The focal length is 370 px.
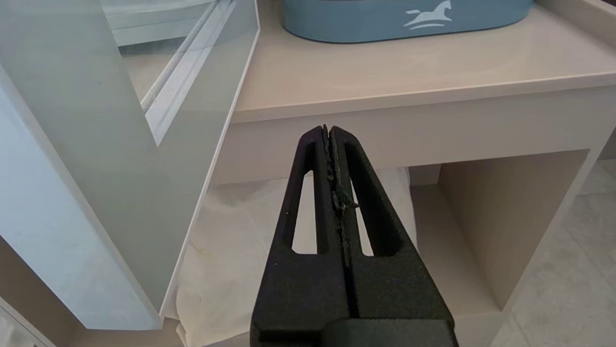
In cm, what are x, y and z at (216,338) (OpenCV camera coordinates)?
(-16.6, 29.8, 68.3)

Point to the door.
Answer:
(40, 154)

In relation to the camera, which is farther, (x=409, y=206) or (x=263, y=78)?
(x=409, y=206)

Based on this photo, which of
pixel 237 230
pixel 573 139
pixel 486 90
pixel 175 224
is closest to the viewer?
pixel 175 224

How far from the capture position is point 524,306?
43.18 inches

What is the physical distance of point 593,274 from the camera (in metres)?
1.17

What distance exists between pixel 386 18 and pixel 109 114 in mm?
369

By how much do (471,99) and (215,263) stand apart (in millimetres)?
484

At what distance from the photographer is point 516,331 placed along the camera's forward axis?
1.07m

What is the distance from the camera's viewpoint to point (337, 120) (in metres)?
0.37

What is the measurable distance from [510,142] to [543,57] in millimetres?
94

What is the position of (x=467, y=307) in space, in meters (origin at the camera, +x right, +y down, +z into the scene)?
(0.299, 0.250, 0.718)

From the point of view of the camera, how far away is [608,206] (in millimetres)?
1333

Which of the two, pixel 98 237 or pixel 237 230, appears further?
pixel 237 230

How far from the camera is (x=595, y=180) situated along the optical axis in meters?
1.40

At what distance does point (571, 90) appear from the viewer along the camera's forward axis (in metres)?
0.38

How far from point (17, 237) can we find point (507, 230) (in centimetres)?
69.7

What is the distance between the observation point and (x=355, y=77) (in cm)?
38.5
